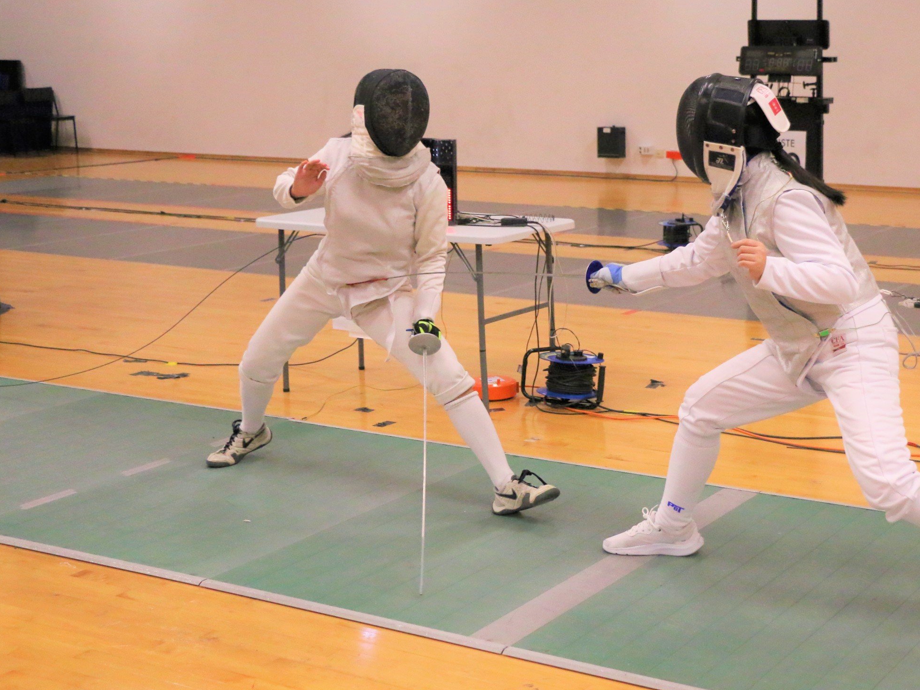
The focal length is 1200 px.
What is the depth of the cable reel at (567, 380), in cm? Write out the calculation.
Endpoints: (520, 374), (605, 374)
Actual size ≈ 29.5 cm
Apparent size = 605 − 520 = 85 px
Distance from the camera = focal length × actual size / apparent size = 1200 × 29.5 / 85 = 416.5 cm
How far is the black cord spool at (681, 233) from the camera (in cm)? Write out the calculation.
Endpoints: (661, 226), (703, 226)
Actual size ≈ 19.9 cm
Apparent size = 703 − 661 = 42 px
Distance from the camera = focal length × actual size / apparent size = 1200 × 19.9 / 42 = 568.6 cm
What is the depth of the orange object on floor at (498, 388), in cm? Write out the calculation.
Endpoints: (473, 388), (518, 388)
Actual size ≈ 16.3 cm
Apparent size = 518 − 473 = 45 px
Distance from the camera = focal length × actual size / apparent size = 1200 × 16.3 / 45 = 434.7 cm
